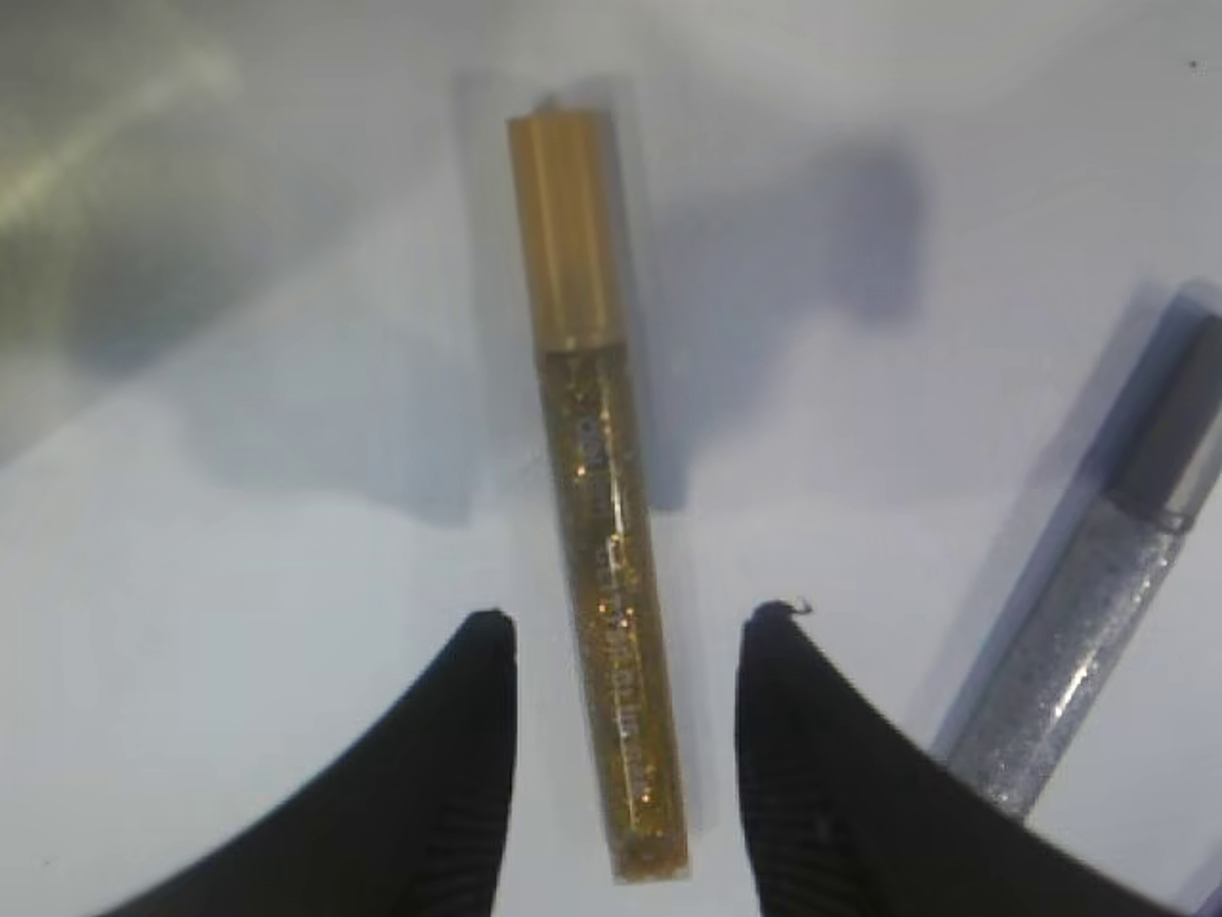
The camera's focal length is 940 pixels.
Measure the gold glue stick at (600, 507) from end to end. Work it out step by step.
True span ~ 13.1 cm
Edges: (553, 111), (645, 879)
Span in the image = sqrt((645 - 553)**2 + (879 - 111)**2) = 773 px
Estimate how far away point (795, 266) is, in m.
0.149
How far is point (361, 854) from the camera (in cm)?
6.9
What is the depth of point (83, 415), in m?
0.150
